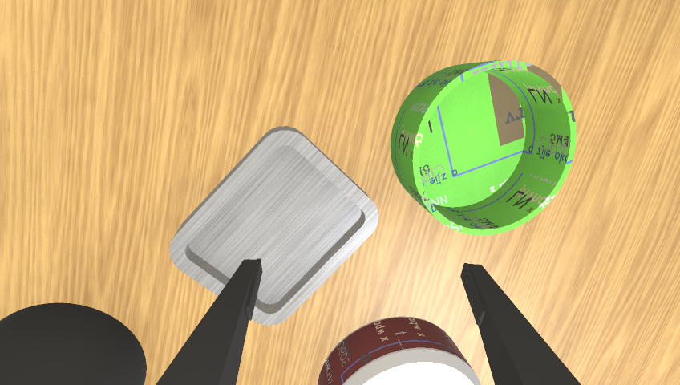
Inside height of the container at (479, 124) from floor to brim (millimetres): 30mm
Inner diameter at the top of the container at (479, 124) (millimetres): 69mm
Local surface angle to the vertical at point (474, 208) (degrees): 2°
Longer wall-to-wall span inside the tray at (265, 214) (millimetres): 68mm
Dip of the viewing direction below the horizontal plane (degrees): 71°
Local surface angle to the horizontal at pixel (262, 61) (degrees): 0°
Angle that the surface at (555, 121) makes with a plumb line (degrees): 0°
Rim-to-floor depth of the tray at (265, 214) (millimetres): 8mm
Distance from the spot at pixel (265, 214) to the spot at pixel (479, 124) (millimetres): 112mm
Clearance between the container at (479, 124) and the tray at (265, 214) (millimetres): 17mm
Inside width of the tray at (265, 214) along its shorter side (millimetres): 53mm
